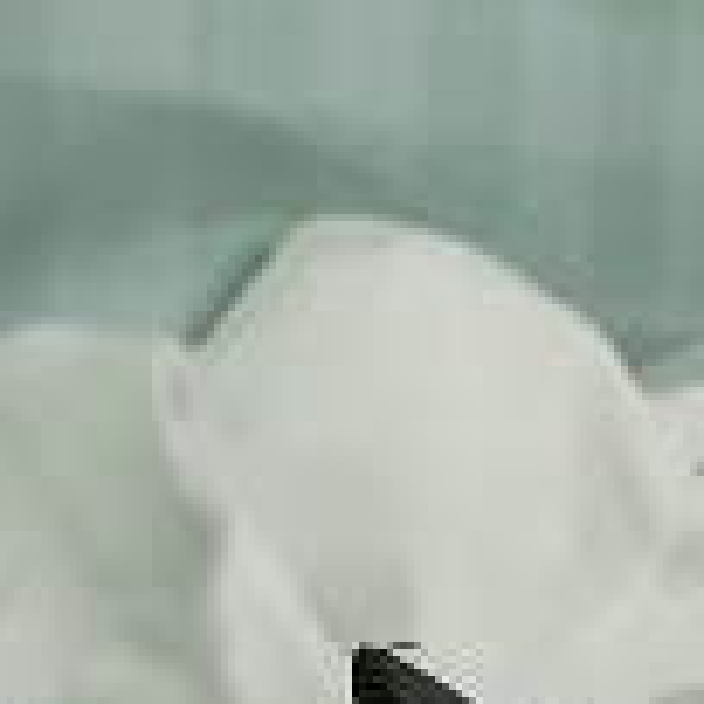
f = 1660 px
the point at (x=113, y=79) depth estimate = 32.6 centimeters
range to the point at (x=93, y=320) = 32.6 centimeters
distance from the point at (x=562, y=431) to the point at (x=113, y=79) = 18.3 centimeters
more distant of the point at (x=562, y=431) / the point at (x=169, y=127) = the point at (x=562, y=431)
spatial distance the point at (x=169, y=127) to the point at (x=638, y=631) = 23.6 centimeters
